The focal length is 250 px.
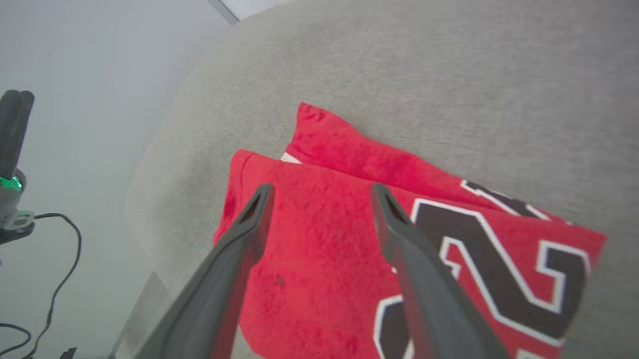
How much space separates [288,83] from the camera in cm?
28.2

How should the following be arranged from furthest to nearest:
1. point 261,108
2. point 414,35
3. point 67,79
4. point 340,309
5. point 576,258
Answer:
1. point 67,79
2. point 261,108
3. point 414,35
4. point 340,309
5. point 576,258

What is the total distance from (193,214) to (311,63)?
22.4 centimetres

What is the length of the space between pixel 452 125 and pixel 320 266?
0.428ft

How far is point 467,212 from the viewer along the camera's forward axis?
13.4 cm

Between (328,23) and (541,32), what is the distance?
0.722 feet

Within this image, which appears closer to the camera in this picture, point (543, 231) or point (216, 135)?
point (543, 231)

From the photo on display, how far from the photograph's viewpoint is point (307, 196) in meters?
0.181

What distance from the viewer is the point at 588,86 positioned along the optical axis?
134 millimetres

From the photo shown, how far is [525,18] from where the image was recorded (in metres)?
0.173

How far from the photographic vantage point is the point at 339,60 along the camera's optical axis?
0.254 m

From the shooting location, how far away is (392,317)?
132mm

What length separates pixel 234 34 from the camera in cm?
45.2

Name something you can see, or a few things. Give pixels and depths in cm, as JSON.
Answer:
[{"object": "garment", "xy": [324, 239], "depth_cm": 16.4}]

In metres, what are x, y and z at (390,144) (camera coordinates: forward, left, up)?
(0.184, -0.054, 0.025)

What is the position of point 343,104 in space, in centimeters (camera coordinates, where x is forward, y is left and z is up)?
(22.4, -2.3, 6.7)

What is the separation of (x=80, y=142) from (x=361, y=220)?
2.402 ft

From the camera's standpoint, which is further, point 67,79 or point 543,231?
point 67,79
